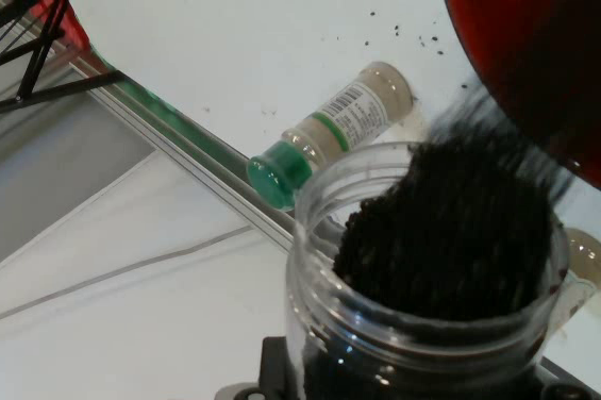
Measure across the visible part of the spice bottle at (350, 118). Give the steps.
Physical size ≈ 11.0 cm
Edges: (259, 193), (402, 76)
Size in the image = √((402 - 259)² + (193 - 76)²) = 185 px
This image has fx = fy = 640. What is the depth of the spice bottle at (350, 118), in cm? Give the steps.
Distance from the camera = focal length · physical size / size in the image = 640 · 11.0 / 185 = 38.1 cm
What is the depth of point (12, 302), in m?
0.93
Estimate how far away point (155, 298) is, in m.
0.88
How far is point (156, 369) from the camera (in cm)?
80.4
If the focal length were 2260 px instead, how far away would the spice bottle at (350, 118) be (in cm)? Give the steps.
Distance from the camera = focal length · physical size / size in the image = 2260 · 11.0 / 185 = 134.4 cm
